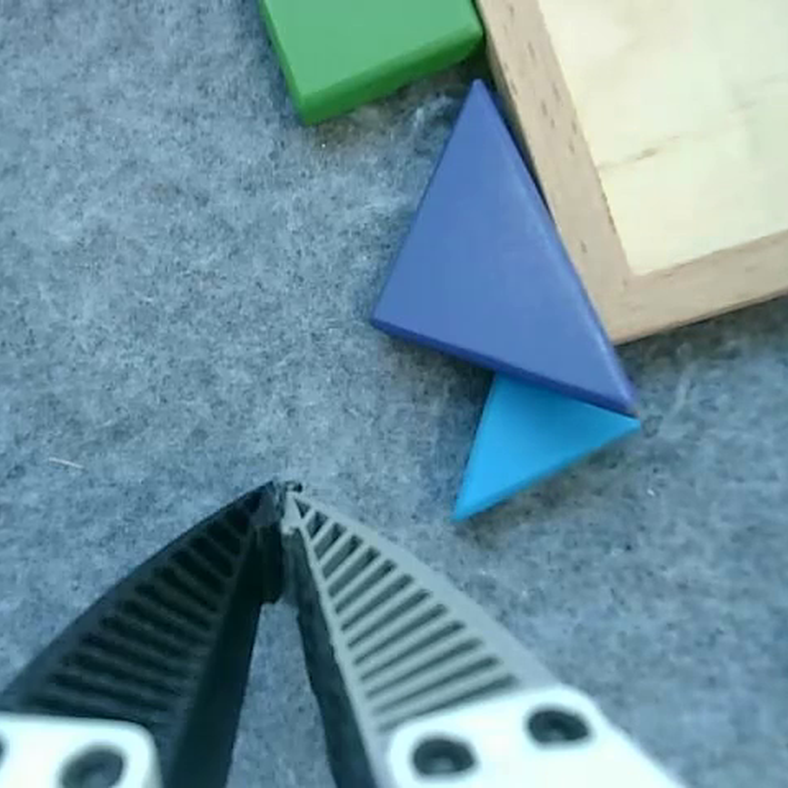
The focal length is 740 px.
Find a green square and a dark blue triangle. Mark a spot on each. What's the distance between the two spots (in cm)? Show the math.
Green square: pixel (366, 46), depth ≈ 13.2 cm
Dark blue triangle: pixel (498, 279), depth ≈ 12.0 cm
Gap in the image plane ≈ 4.8 cm
Depth gap = 13.2 − 12.0 = 1.2 cm
Straight-line distance = √(gap in the image plane² + depth gap²) = √(4.8² + 1.2²) = 4.9 cm
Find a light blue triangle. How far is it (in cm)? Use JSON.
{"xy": [531, 440], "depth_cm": 12.2}
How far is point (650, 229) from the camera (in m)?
0.13
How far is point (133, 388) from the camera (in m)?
0.14
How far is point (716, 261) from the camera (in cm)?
12.0
